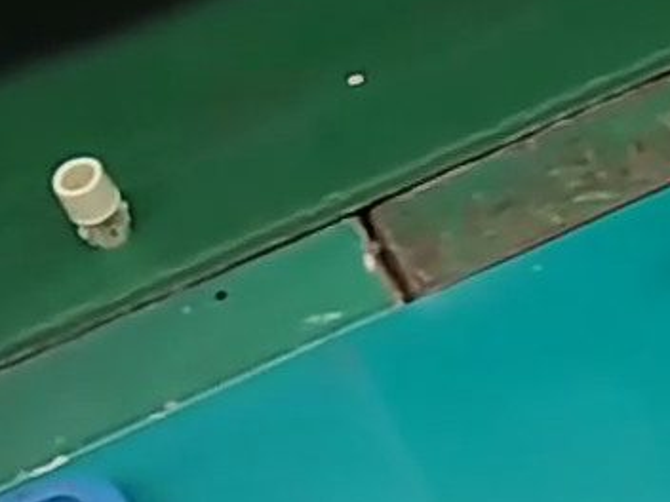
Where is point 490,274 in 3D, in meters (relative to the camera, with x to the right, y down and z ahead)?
(0.060, 0.009, 0.452)

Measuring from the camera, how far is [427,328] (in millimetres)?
445

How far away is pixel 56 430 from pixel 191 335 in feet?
0.191

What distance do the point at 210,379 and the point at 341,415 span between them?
0.180 feet

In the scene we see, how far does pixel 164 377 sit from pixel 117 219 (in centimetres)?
7.7

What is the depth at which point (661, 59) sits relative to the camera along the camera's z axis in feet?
1.669

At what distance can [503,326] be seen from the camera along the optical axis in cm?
44.7

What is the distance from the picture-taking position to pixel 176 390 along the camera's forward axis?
452 mm

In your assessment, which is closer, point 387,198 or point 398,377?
point 398,377

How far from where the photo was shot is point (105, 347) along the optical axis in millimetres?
469

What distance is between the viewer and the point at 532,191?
18.50 inches

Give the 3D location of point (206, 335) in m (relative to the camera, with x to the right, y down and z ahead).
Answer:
(-0.048, 0.032, 0.465)

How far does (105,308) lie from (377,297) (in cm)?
11.1

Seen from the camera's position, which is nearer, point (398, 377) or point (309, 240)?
point (398, 377)

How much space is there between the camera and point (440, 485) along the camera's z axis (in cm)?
41.5

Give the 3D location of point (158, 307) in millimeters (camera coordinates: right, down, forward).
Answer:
(-67, 21, 475)

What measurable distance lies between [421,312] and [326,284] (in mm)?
41

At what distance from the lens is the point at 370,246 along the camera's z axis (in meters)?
0.470

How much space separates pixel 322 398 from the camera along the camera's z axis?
0.433 metres

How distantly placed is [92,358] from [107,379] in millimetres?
12
